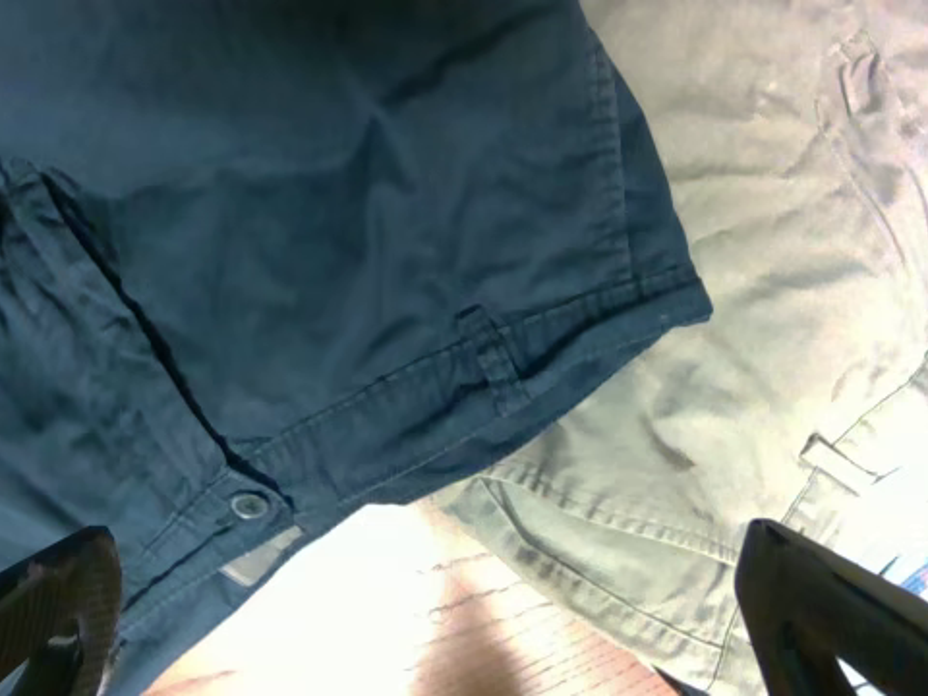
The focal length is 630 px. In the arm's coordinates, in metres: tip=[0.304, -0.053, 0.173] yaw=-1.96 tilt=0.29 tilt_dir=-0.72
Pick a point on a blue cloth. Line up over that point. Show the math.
Blue cloth: at (246, 248)
Going straight down, the gripper lands at: (389, 385)
Gap right in the image ≈ -0.050 m
Gap up in the image ≈ 0.049 m
Image right, in the arm's axes = (cos(yaw), sin(yaw)) = (cos(-1.96), sin(-1.96)) = (-0.379, -0.925)
Image up, in the arm's axes = (-sin(yaw), cos(yaw)) = (0.925, -0.379)
Move = gap right × image right + gap up × image up = -0.050 × (-0.379, -0.925) + 0.049 × (0.925, -0.379) = (0.064, 0.028) m
Target = tip + move = (0.304, -0.053) + (0.064, 0.028) = (0.368, -0.025) m
Distance to move = √(0.064² + 0.028²) = 0.070 m
Already lined up (within 0.02 m)? 0.070 ≥ 0.02, so no
